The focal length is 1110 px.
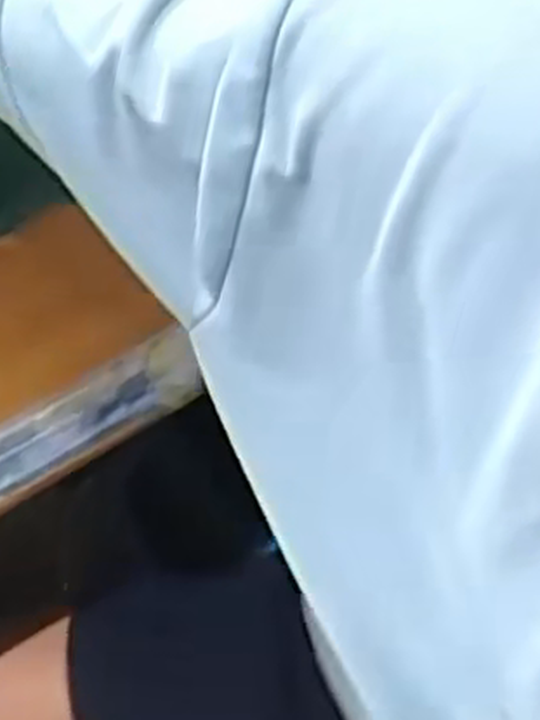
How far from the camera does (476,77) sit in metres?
0.25

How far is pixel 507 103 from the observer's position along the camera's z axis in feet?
0.80

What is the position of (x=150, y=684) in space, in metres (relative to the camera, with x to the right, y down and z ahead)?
(-0.070, 0.190, 0.642)

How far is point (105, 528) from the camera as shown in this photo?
33.88 inches

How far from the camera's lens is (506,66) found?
0.25 m

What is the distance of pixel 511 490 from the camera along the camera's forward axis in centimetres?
28.2

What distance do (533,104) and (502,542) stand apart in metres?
0.12

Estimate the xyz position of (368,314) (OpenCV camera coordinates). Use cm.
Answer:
(2.8, -1.3, 31.7)

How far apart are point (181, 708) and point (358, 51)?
0.47 m

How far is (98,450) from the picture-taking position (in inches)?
21.34

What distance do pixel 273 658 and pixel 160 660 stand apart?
67 mm

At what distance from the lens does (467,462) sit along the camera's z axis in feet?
0.97

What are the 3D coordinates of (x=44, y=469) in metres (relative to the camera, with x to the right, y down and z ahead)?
(-0.110, 0.054, 0.533)

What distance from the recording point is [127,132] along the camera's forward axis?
1.146 feet

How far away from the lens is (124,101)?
340mm
